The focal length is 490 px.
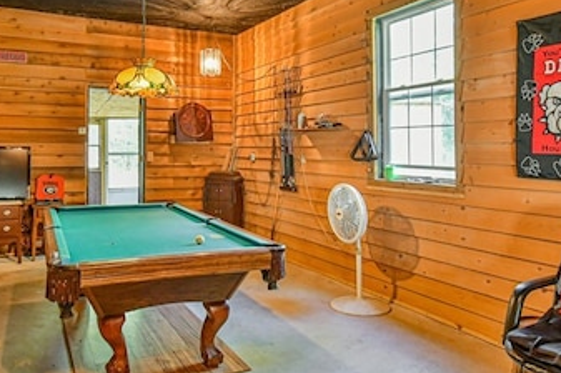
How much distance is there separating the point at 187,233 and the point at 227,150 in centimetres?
350

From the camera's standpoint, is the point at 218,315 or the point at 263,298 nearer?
the point at 218,315

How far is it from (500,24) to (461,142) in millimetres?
808

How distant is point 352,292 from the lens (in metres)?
4.50

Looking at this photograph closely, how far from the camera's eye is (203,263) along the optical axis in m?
2.52

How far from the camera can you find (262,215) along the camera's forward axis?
19.8 feet

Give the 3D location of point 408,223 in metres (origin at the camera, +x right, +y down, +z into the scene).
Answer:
(0.98, 0.28, 4.00)

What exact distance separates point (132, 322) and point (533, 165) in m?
2.87

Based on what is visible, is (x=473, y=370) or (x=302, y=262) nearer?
(x=473, y=370)

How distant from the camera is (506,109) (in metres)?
3.23

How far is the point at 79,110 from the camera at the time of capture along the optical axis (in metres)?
5.59

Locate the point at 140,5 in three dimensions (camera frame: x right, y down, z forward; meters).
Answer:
(-1.56, -2.01, 5.15)

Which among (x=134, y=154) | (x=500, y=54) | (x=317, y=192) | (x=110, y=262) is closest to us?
(x=110, y=262)

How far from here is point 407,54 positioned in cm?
407

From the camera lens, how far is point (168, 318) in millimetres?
3674

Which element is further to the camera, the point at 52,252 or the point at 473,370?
the point at 473,370

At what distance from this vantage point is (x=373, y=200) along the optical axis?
431 centimetres

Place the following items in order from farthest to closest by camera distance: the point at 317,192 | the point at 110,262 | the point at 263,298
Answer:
the point at 317,192
the point at 263,298
the point at 110,262

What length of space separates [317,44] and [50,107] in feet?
10.4

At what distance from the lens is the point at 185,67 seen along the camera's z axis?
244 inches

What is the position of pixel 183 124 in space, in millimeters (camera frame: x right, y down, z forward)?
(-1252, -807, 6099)

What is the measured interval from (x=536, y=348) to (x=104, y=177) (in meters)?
7.90

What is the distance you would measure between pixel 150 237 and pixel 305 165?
2.48 metres
